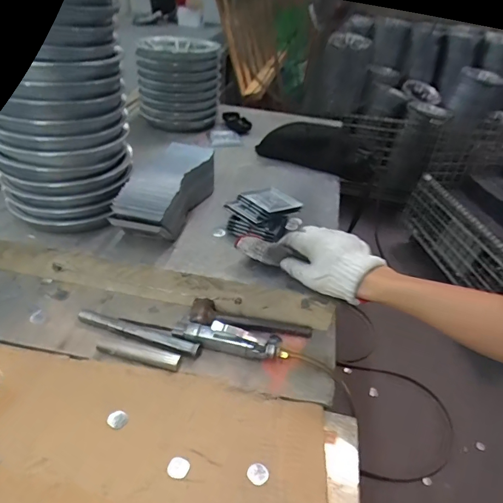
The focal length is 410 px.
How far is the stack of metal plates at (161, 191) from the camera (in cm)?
75.8
